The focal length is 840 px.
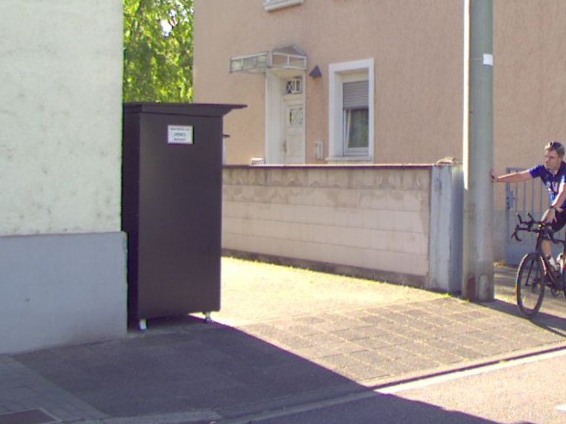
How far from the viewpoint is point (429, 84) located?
14.7 meters

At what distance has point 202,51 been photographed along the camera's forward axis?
20764 millimetres

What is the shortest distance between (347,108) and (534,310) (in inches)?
340

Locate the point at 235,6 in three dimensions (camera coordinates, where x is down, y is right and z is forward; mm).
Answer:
(-4595, -1073, 19544)

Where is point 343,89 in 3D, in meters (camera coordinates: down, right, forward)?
(-2.35, 1.23, 16.80)

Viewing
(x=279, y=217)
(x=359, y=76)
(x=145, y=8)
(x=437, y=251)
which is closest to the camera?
(x=437, y=251)

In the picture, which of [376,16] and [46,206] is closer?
[46,206]

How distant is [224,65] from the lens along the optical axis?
1997 centimetres

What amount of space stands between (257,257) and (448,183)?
4045mm

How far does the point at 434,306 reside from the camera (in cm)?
885

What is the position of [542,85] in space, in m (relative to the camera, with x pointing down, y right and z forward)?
(-1.89, 4.03, 12.79)

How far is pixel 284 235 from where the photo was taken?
1243 centimetres

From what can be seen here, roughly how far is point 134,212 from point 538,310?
4419mm

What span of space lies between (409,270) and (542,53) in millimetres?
4576

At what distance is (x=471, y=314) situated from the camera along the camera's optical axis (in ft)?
28.4

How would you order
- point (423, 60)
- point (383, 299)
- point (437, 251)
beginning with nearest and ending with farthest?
point (383, 299) → point (437, 251) → point (423, 60)

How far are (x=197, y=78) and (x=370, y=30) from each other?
254 inches

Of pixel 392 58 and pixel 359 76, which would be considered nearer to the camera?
pixel 392 58

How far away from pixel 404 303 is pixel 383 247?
188 centimetres

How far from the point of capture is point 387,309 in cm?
861

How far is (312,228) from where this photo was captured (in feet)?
39.1

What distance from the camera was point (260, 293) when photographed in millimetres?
9518
